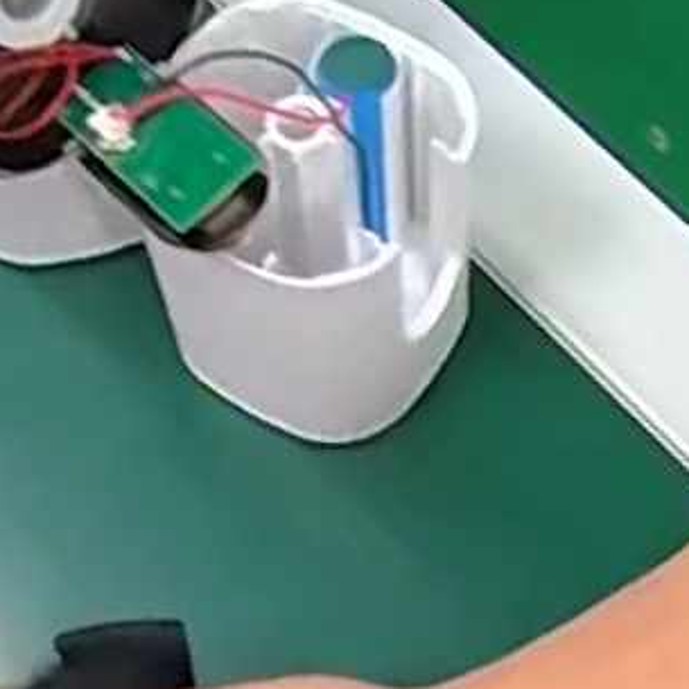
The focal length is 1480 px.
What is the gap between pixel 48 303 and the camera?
326 mm

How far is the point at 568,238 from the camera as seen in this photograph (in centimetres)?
31.8

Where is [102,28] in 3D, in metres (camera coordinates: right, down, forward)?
(-0.040, -0.052, 0.259)

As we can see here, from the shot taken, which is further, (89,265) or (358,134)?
(89,265)

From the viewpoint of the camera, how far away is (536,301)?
309 millimetres

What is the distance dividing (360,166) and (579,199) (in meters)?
0.074

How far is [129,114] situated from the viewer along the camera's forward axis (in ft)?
0.816

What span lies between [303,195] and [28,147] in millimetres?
47

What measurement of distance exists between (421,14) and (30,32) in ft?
0.416

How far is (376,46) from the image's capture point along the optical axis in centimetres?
27.0

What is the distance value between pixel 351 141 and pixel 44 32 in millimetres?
54

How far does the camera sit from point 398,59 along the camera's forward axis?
0.880 feet

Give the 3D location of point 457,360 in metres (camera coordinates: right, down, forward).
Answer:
(0.024, 0.003, 0.309)

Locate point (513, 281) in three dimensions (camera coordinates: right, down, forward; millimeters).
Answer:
(35, -13, 307)

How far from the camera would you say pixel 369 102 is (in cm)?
26.8

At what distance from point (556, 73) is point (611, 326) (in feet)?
0.474

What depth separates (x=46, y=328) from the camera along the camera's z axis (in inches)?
12.77

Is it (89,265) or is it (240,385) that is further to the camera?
(89,265)

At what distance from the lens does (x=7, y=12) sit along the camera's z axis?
0.806ft
